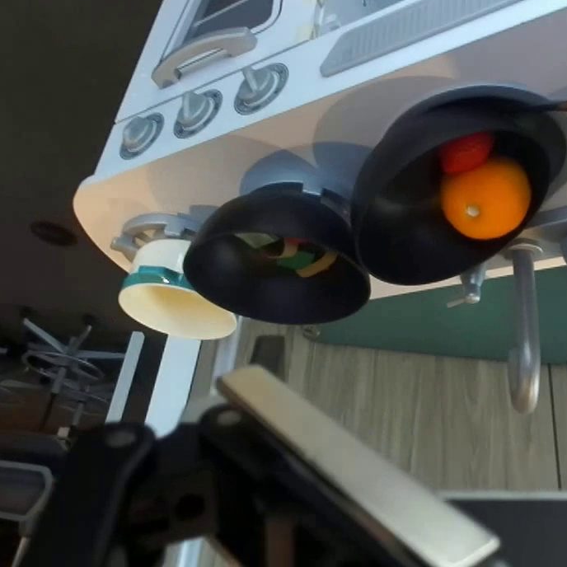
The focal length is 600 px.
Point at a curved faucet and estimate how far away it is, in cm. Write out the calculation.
Location: (526, 337)
Endpoints: (524, 249), (524, 412)
Span in pixels = 412 − 249 = 163 px
True span ≈ 15.0 cm
Depth = focal length × true span ÷ span in pixels = 600 × 15.0 ÷ 163 = 55.2 cm
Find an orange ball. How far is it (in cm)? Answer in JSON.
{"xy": [488, 198], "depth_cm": 49.1}
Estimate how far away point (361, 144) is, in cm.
50.7
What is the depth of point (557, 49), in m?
0.408
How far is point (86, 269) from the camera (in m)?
3.139
